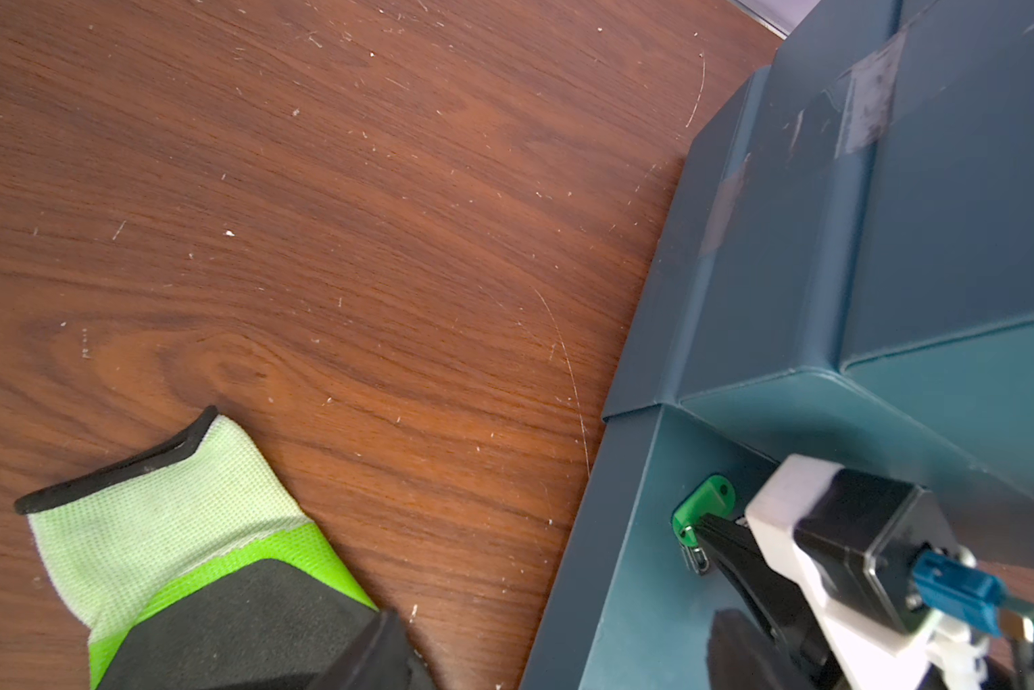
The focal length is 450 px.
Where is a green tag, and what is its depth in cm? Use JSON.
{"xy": [714, 495], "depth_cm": 26.8}
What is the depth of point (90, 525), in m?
0.175
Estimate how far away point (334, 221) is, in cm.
23.7
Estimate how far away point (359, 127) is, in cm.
25.0
